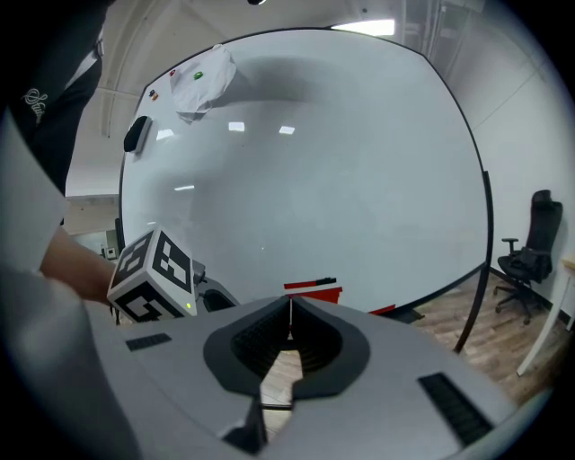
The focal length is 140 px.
<question>What's the distance from my viewpoint to pixel (241, 181)?
a) 0.22 meters
b) 0.11 meters</question>
<answer>a</answer>
<question>How far off is pixel (299, 123) from whoever took this picture?
a) 0.31 meters
b) 0.21 meters</question>
<answer>b</answer>
<question>Using depth, how far is pixel (202, 221) from pixel (283, 134)?
a) 0.22 meters
b) 0.42 meters</question>
<answer>a</answer>
<question>Give me the range from the camera to pixel (171, 291).
a) 0.08 meters
b) 0.14 meters</question>
<answer>a</answer>
<question>What's the camera depth reading for pixel (202, 221)?
a) 0.48 meters
b) 0.23 meters</question>
<answer>b</answer>
<question>Please report the distance between the lens and pixel (311, 222).
a) 0.11 meters
b) 0.22 meters</question>
<answer>b</answer>
